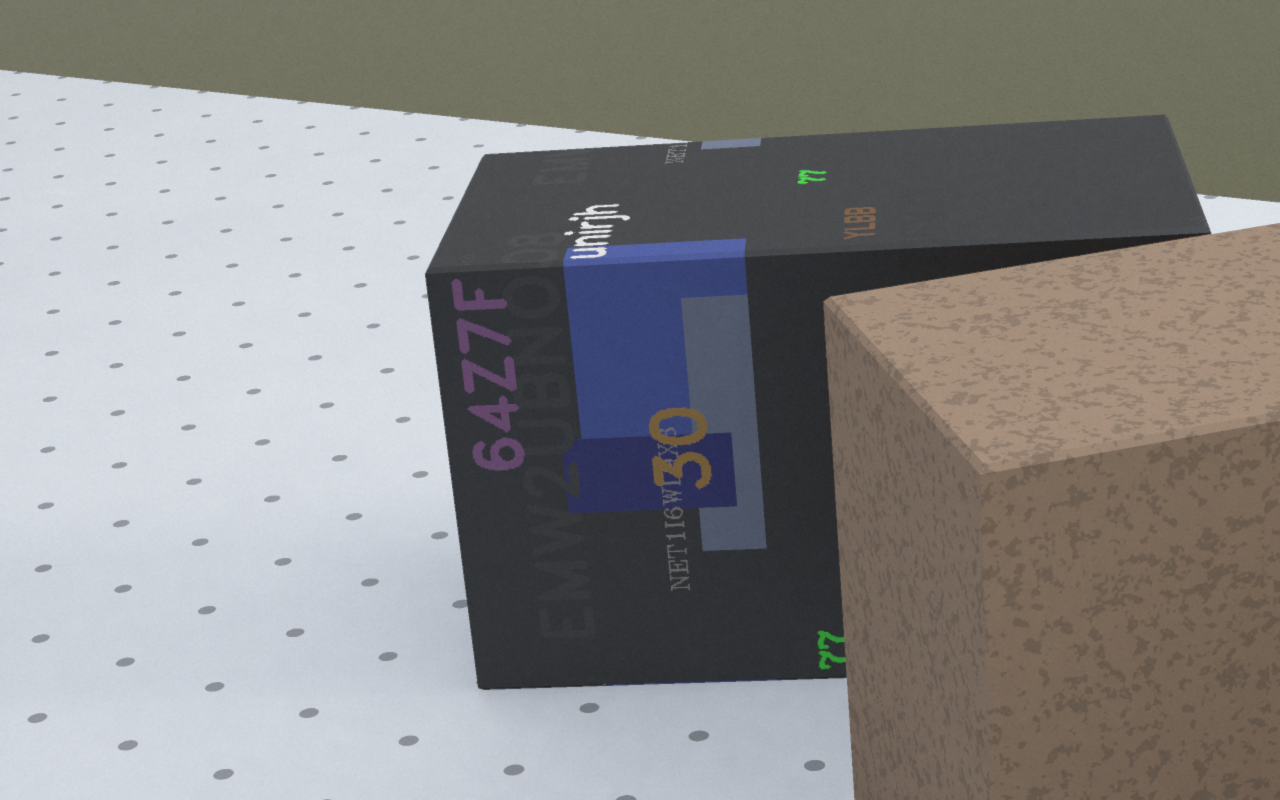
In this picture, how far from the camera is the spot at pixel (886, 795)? 13.5 in
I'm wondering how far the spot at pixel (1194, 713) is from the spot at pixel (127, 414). 12.8 in
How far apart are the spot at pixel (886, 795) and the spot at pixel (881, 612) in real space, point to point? 1.2 in
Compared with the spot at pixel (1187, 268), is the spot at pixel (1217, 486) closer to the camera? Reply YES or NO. YES
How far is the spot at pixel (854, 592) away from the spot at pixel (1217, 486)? 2.8 in
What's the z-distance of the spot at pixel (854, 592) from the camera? 13.4 in
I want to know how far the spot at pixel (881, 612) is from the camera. 12.9 in
